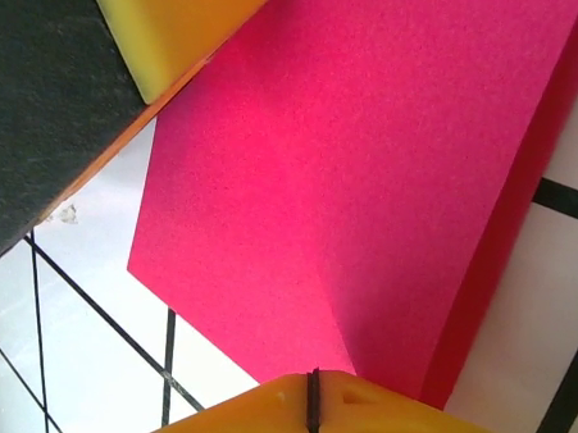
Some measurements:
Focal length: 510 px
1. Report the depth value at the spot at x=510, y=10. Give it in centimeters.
Roughly 7 centimeters
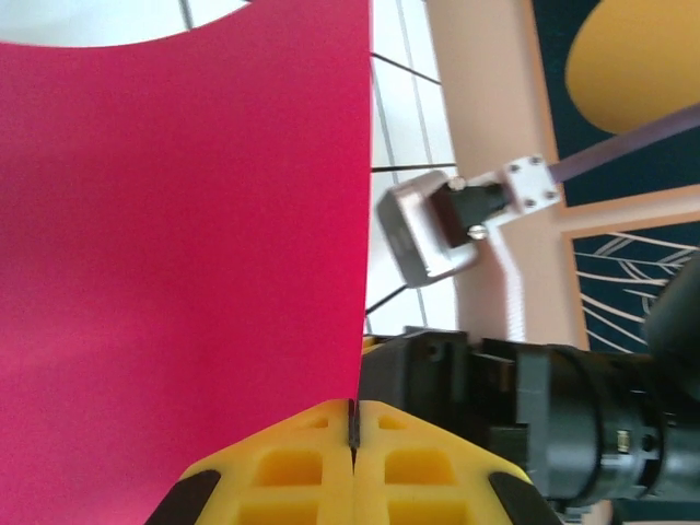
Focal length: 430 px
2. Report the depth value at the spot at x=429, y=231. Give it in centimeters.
Roughly 17 centimeters
